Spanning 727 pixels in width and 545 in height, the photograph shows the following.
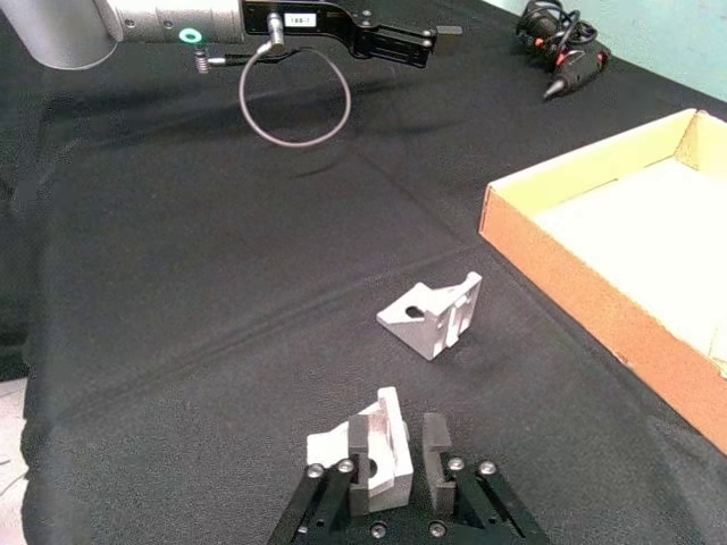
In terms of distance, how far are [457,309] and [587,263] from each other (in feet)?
0.24

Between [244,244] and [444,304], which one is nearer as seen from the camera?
[444,304]

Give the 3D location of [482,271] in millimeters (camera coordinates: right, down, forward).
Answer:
(75, -1, 280)

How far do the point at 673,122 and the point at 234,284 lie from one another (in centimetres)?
33.7

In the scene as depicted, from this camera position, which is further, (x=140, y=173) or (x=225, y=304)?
(x=140, y=173)

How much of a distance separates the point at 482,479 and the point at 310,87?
16.75 inches

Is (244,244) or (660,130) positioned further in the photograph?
(660,130)

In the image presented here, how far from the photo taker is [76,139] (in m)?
0.40

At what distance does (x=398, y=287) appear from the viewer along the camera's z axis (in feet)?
0.89

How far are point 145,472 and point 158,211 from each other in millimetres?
194

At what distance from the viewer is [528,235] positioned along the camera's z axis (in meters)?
0.26

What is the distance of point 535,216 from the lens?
312mm

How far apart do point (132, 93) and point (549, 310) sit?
45.2cm

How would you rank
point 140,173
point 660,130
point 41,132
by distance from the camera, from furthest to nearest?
point 41,132 > point 140,173 > point 660,130

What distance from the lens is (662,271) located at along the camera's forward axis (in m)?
0.27

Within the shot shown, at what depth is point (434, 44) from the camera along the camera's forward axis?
0.30 m

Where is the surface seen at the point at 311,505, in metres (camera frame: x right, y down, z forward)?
(-0.014, 0.063, 0.121)

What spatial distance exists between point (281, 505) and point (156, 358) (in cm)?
10.7

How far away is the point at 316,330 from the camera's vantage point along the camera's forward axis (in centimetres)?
25.1

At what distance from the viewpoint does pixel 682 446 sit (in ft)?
0.66

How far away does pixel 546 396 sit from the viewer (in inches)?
8.65

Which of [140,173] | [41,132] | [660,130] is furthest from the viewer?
[41,132]

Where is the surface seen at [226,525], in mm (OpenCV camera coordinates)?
(-56, 104, 183)
